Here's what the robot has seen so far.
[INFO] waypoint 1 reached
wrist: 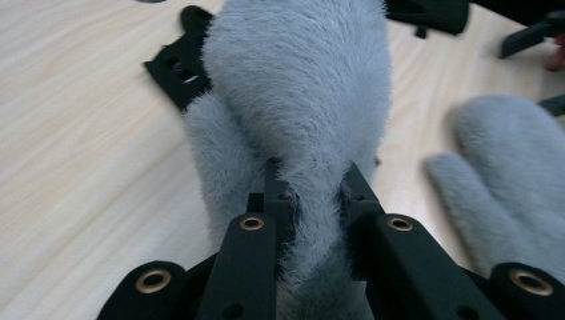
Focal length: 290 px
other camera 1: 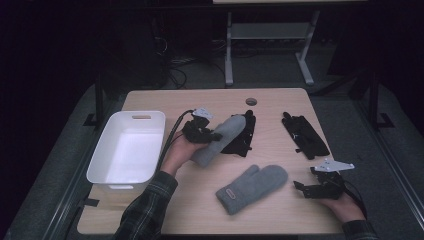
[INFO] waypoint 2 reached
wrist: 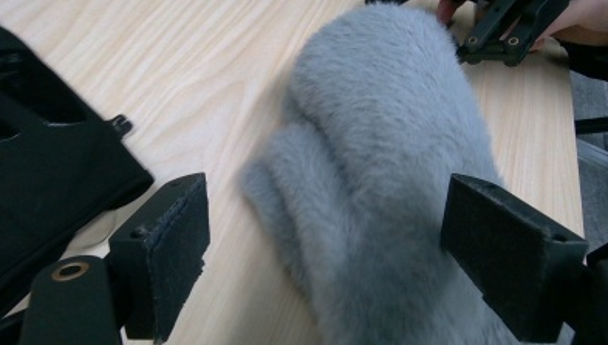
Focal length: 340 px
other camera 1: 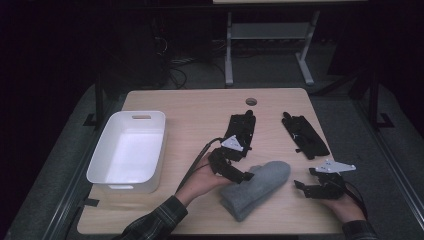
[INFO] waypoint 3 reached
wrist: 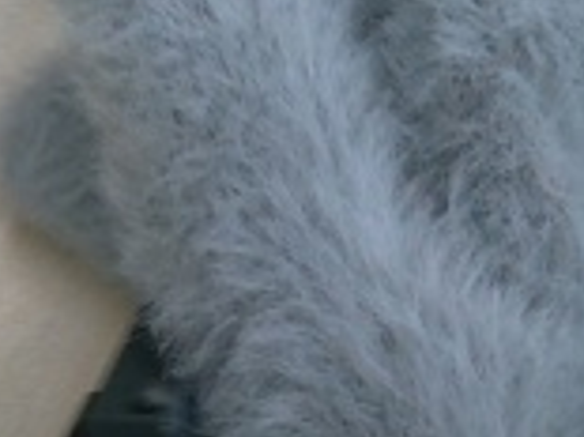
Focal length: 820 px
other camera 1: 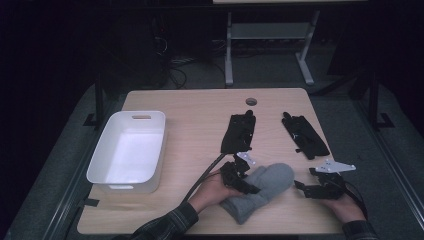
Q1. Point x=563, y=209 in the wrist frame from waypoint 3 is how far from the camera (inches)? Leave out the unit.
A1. 3.3

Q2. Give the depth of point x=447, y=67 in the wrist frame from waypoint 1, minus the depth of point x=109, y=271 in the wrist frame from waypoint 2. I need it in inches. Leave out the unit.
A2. 9.0

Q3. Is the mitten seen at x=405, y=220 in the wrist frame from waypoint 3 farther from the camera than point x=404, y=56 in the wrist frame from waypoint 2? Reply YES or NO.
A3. NO

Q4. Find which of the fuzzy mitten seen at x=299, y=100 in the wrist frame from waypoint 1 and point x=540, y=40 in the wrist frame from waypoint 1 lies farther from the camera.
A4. point x=540, y=40 in the wrist frame from waypoint 1

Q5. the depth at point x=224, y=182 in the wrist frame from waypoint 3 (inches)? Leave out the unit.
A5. 3.3

